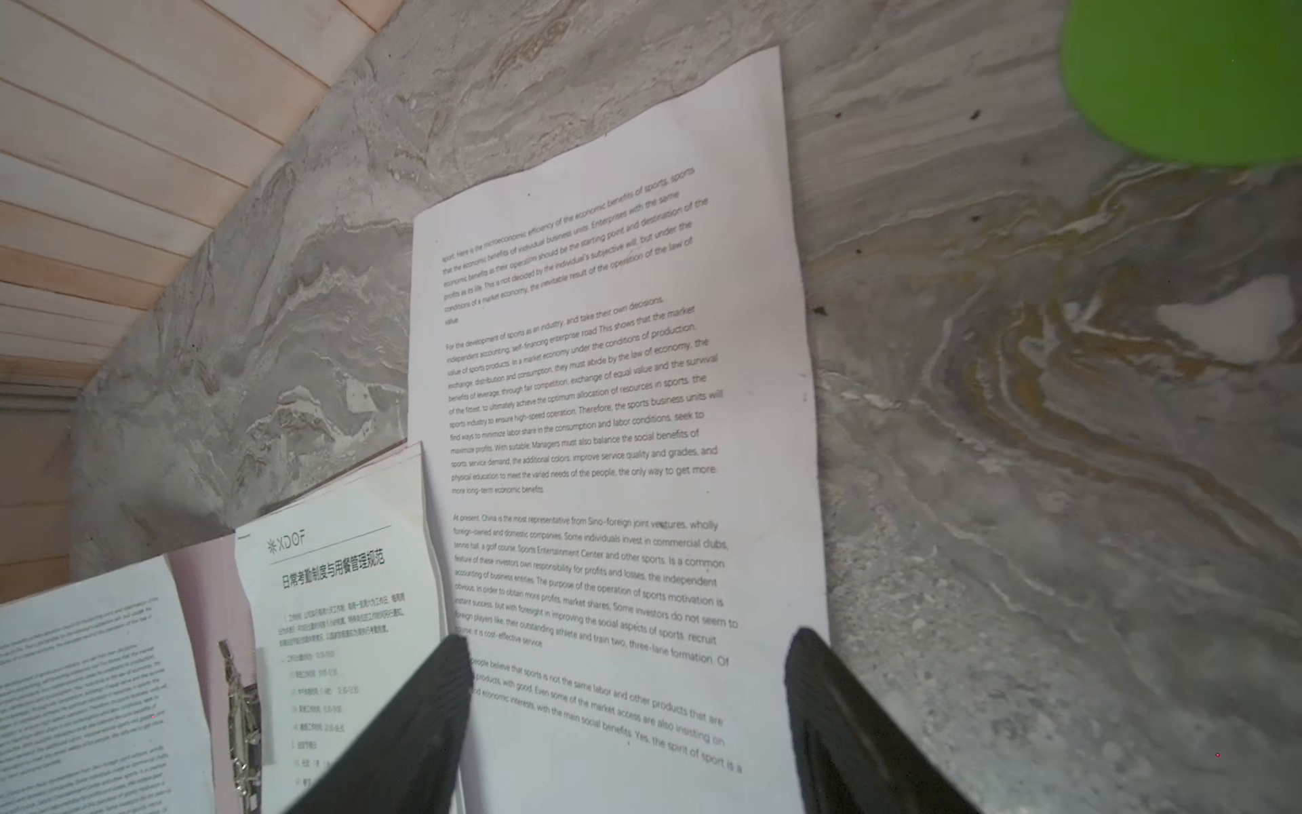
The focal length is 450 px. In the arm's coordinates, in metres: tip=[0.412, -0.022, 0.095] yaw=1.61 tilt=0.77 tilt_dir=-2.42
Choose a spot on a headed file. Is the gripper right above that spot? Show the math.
Headed file: at (338, 599)
Going straight down, the gripper lands at: (732, 569)
Error right in the image ≈ -0.247 m
Error up in the image ≈ -0.045 m
Image right, in the arm's axes = (cos(yaw), sin(yaw)) = (cos(1.61), sin(1.61)) = (-0.039, 0.999)
Image up, in the arm's axes = (-sin(yaw), cos(yaw)) = (-0.999, -0.039)
Move = error right × image right + error up × image up = -0.247 × (-0.039, 0.999) + (-0.045) × (-0.999, -0.039) = (0.055, -0.245) m
Target = tip + move = (0.412, -0.022) + (0.055, -0.245) = (0.467, -0.267) m
Distance to move = √(0.055² + (-0.245)²) = 0.251 m
Lined up (within 0.02 m)? 0.251 ≥ 0.02, so no
